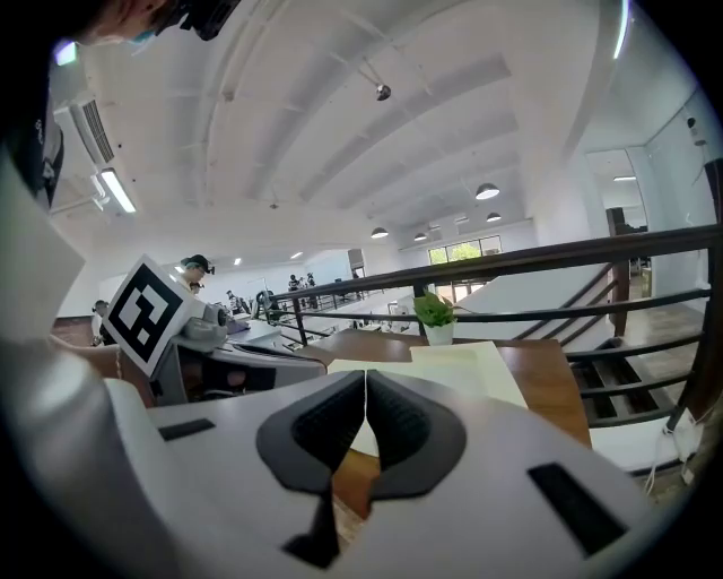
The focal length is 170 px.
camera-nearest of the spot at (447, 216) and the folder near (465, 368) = The folder near (465, 368).
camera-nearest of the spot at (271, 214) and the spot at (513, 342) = The spot at (513, 342).
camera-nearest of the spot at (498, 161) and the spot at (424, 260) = The spot at (498, 161).
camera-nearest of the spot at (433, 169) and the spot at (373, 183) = The spot at (433, 169).
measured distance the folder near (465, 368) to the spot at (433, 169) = 474 centimeters.
